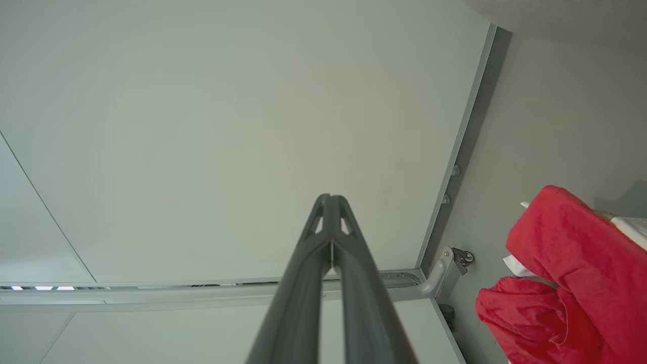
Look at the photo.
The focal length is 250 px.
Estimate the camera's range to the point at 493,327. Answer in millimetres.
405 millimetres
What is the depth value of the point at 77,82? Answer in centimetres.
52.1 centimetres
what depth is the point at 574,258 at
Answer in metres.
0.296 metres
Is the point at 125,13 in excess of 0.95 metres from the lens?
no
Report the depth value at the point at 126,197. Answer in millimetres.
670 millimetres
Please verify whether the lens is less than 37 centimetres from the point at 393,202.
no
